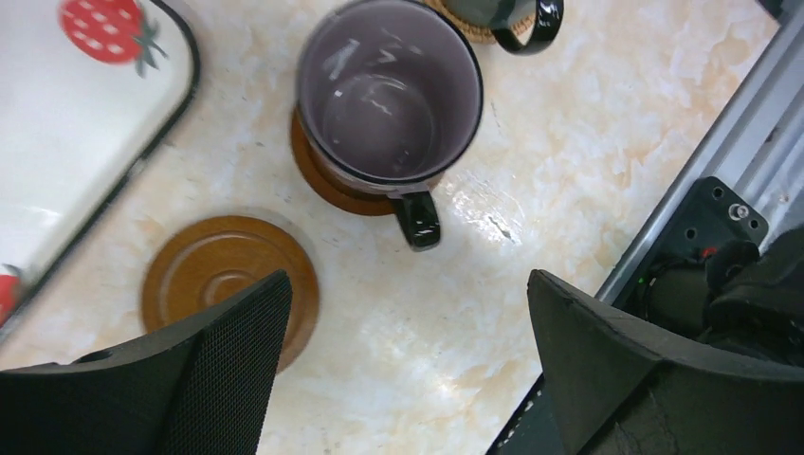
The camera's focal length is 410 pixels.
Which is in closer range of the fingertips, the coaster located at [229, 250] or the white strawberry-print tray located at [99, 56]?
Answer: the coaster
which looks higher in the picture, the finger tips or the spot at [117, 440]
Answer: the finger tips
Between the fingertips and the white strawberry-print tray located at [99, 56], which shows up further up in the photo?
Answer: the white strawberry-print tray located at [99, 56]
